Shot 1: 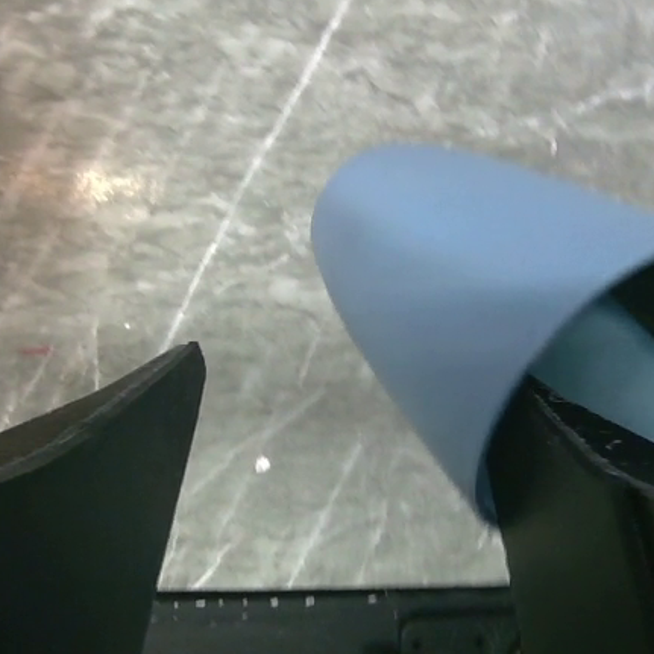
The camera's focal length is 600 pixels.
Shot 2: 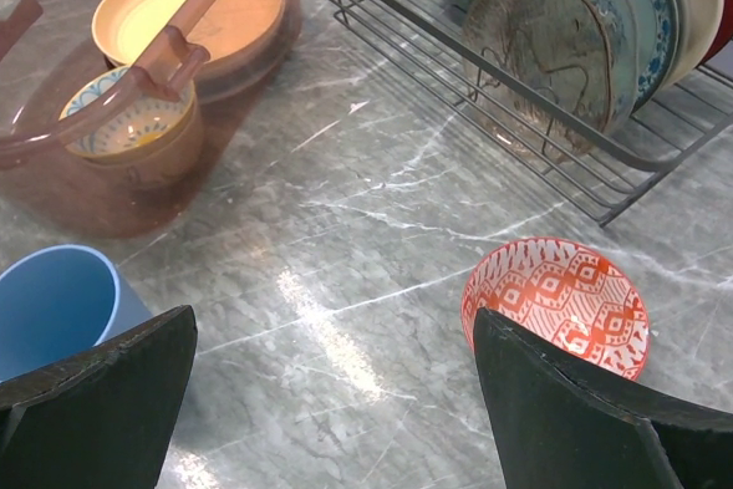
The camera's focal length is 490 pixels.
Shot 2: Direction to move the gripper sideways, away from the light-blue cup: right.
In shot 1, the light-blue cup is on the right.
